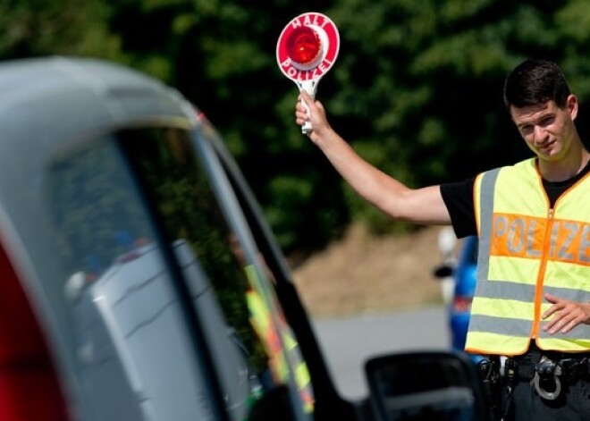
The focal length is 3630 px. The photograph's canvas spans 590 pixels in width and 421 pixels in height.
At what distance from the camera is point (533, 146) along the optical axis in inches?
389

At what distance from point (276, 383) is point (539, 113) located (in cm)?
340

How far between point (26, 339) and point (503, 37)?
4369 centimetres

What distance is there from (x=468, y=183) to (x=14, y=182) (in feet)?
19.4

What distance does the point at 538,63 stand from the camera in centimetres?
989

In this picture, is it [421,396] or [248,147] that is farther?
[248,147]

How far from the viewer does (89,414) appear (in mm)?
4393

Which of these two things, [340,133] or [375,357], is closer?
[375,357]

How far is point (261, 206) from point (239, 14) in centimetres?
413

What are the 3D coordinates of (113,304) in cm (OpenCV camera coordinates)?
(-25, 13, 504)

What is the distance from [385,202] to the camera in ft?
34.1

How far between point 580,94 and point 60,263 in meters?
42.9

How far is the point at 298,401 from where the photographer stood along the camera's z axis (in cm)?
681

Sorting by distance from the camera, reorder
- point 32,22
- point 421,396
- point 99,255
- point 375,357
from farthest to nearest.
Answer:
point 32,22 → point 421,396 → point 375,357 → point 99,255

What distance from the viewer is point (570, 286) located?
31.6 ft

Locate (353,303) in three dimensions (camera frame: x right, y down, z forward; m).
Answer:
(0.77, 1.22, 47.78)

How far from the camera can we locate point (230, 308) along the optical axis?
21.1 feet

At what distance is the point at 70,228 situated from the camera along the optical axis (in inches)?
184

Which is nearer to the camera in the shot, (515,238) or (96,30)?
(515,238)

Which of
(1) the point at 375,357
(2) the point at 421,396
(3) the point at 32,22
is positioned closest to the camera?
(1) the point at 375,357

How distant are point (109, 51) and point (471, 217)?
38.7m

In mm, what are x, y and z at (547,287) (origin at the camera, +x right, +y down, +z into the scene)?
(673, 205, 9666)

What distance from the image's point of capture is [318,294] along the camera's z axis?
48.5m
